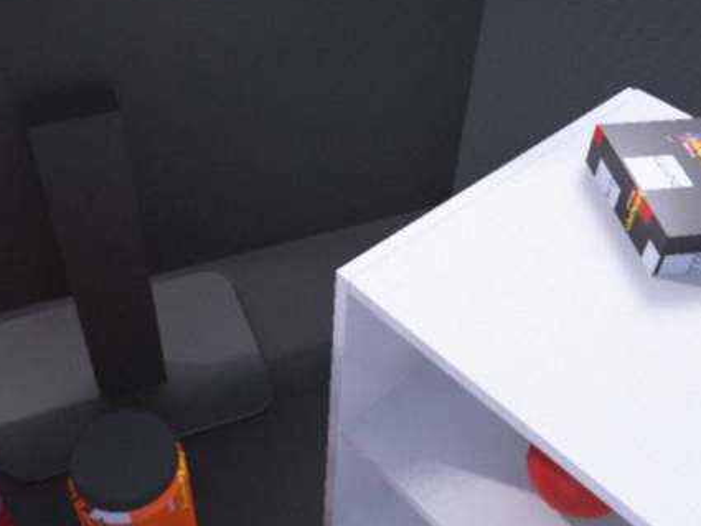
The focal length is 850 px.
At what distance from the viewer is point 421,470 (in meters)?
0.504

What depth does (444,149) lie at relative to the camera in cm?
68.0

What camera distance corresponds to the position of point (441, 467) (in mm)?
506

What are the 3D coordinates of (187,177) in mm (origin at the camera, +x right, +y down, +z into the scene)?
(-116, -61, 598)

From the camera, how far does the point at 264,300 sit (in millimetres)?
784

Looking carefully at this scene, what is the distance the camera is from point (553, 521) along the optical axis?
0.485m

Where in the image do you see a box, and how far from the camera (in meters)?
(686,197), 0.444 meters

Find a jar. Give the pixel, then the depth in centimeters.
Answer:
[136,508], 48.1 centimeters

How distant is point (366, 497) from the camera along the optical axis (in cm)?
62.6

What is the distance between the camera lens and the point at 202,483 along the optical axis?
64.8 cm

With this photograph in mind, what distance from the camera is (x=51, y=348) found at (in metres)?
0.720
